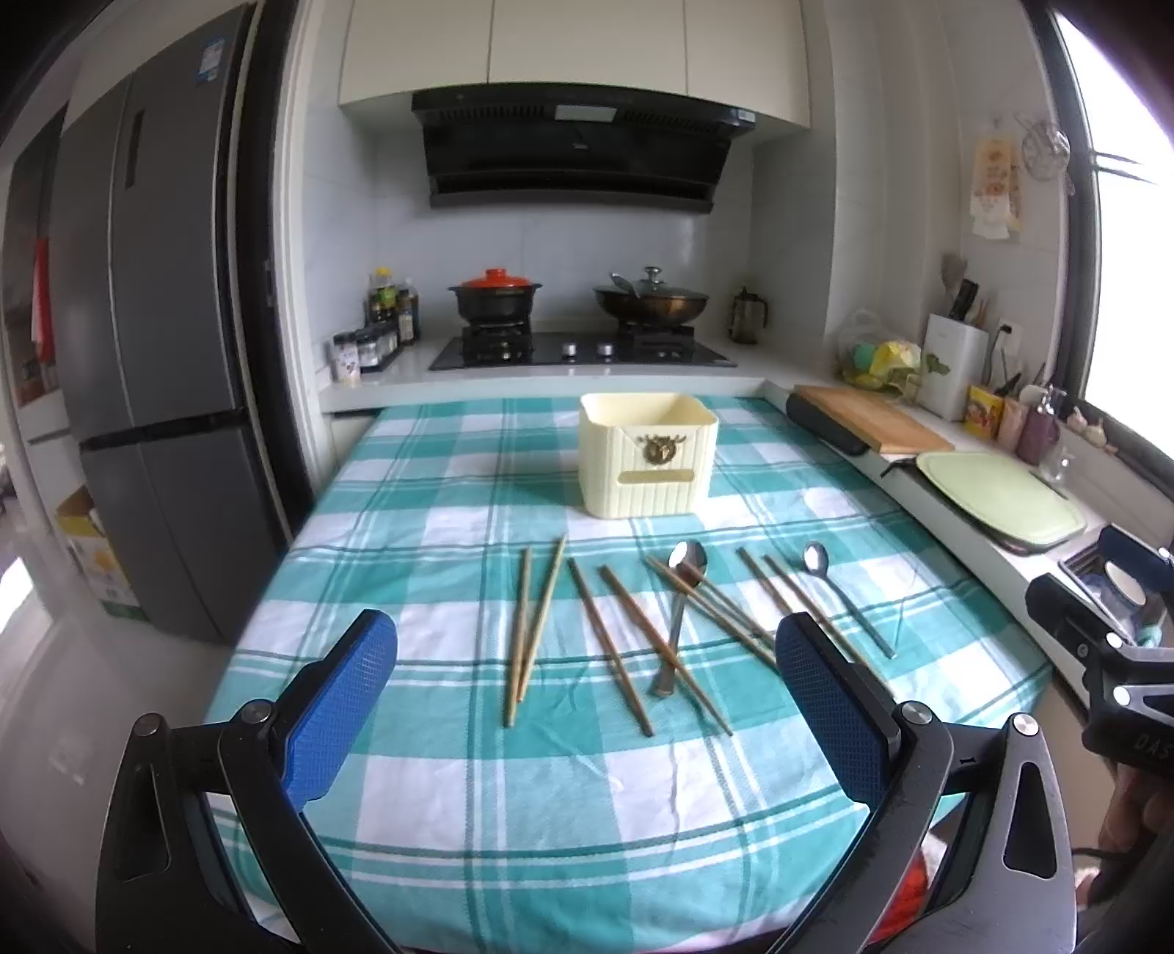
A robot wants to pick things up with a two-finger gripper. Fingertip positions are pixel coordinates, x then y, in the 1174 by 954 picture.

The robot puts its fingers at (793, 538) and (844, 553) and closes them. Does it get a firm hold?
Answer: No

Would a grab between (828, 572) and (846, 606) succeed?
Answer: No

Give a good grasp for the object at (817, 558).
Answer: [[795, 554], [834, 568]]

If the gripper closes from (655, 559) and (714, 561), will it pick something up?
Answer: Yes

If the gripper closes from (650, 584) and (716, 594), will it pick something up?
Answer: No

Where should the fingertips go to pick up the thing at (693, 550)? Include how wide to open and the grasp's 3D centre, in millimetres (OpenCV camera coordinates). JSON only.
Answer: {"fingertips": [[656, 556], [718, 566]], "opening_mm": 70, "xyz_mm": [115, 83, 487]}

